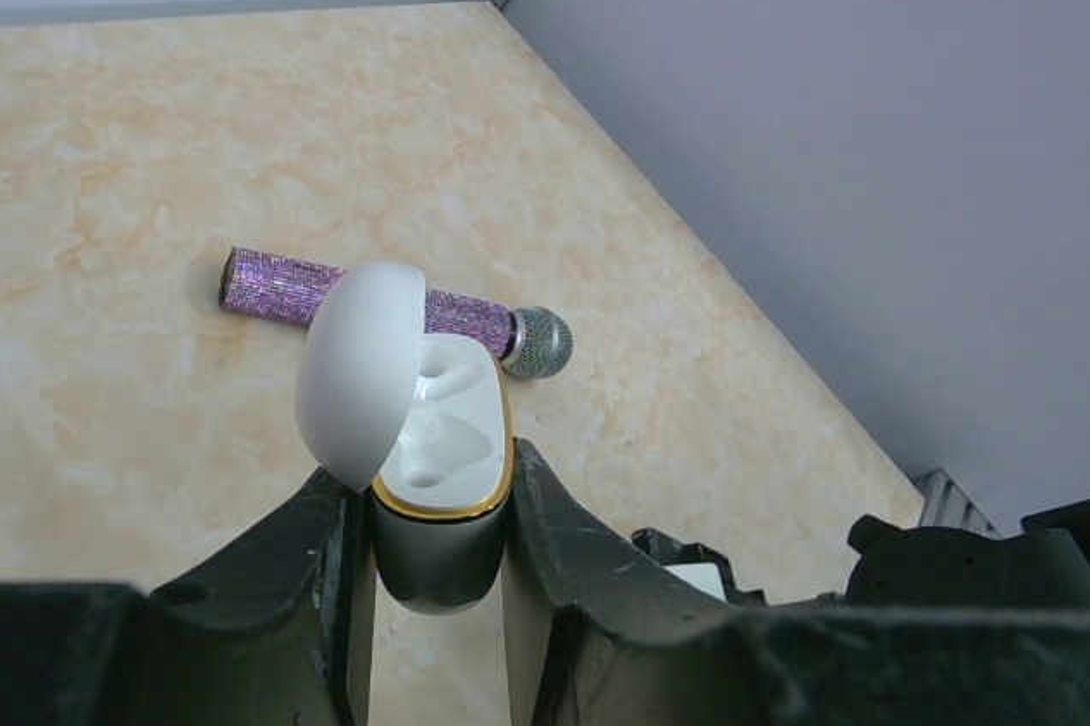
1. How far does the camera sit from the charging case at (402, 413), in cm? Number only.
10.5
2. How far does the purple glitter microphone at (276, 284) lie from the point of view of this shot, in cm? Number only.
42.3
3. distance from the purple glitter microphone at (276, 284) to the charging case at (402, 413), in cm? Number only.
33.3
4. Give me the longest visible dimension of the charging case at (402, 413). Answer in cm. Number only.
5.2
